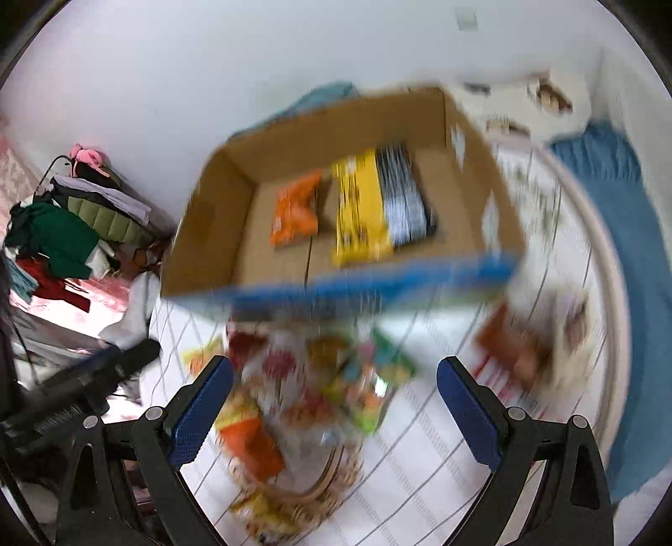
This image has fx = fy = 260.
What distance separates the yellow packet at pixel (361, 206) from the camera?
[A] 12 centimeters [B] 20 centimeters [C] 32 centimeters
C
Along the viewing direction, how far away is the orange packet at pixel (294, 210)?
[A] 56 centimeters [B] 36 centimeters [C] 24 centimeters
B
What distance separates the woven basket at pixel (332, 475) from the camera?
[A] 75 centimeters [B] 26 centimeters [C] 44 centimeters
B
